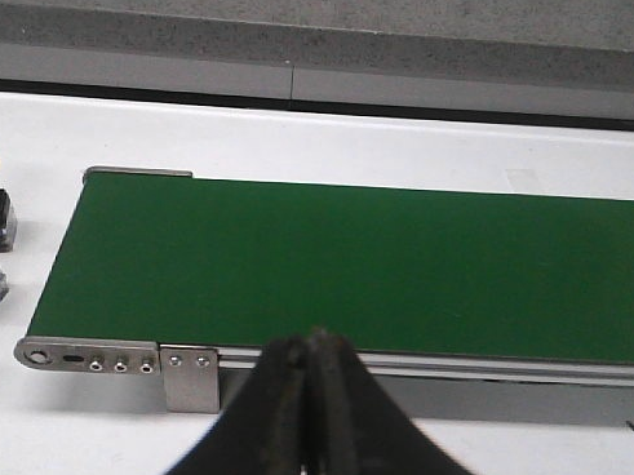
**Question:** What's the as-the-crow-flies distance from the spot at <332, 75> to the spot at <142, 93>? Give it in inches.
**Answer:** Around 7.7in.

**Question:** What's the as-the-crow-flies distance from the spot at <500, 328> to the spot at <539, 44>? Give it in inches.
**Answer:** Around 13.2in.

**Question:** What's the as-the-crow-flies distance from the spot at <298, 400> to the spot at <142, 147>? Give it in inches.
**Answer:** Around 21.1in.

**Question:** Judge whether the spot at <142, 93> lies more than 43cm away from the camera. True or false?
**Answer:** true

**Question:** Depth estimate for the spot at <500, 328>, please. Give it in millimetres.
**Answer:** The camera is 393mm from the spot at <500, 328>.

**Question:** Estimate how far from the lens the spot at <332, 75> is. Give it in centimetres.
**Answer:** Estimated at 63.2cm.

